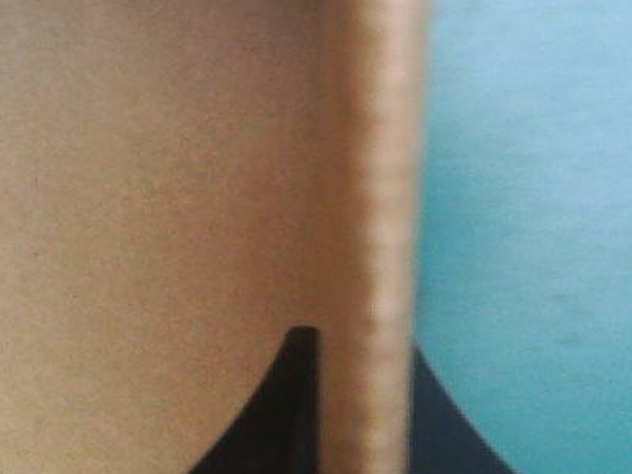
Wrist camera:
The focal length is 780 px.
Estimate depth: the spot at pixel (460, 27).
Answer: The camera sees the spot at pixel (460, 27) at a depth of 19.4 centimeters.
If you measured straight from the spot at pixel (604, 104) to the spot at pixel (487, 320) with a ruler, what would you get?
Answer: The estimated distance from the spot at pixel (487, 320) to the spot at pixel (604, 104) is 6.5 centimeters.
Checking: how far is the spot at pixel (530, 454) from my camera right now?
Answer: The distance between the camera and the spot at pixel (530, 454) comes out to 21.8 centimeters.
